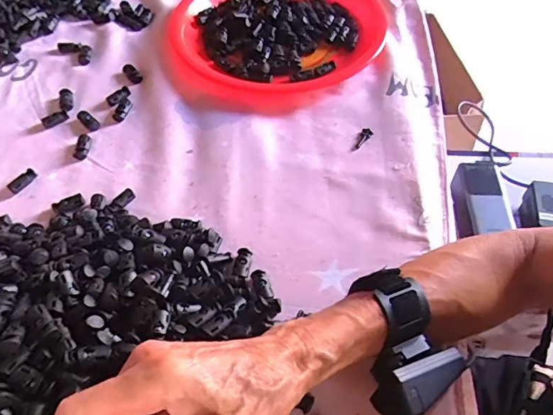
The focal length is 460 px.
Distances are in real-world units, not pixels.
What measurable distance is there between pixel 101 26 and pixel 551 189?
0.615 meters

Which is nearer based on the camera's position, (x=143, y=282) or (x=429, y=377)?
(x=429, y=377)

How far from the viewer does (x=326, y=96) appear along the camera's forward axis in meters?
0.520

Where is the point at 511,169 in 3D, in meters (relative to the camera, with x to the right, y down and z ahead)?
(0.328, -0.052, 0.625)

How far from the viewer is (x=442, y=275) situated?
0.329 m

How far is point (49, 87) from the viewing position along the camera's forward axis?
548 mm

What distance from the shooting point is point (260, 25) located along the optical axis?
583 millimetres

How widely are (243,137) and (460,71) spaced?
802 mm

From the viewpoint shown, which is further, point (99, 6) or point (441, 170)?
point (99, 6)

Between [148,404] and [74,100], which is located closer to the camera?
[148,404]

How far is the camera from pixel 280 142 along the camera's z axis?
1.585ft

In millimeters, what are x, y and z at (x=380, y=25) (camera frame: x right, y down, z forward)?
(130, -226, 566)

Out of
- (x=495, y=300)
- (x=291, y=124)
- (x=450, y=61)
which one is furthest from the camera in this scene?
(x=450, y=61)

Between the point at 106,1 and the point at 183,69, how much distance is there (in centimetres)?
20.9

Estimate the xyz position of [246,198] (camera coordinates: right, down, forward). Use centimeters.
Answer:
(-2.8, -0.8, 44.4)

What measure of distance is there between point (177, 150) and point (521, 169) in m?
0.466

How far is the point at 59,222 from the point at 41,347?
13.9 cm

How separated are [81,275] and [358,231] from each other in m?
0.230

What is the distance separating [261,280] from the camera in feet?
1.277

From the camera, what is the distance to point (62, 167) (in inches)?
18.84

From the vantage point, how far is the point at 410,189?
1.441ft

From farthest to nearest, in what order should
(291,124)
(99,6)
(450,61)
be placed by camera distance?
(450,61)
(99,6)
(291,124)

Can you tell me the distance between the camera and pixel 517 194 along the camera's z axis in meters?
0.615
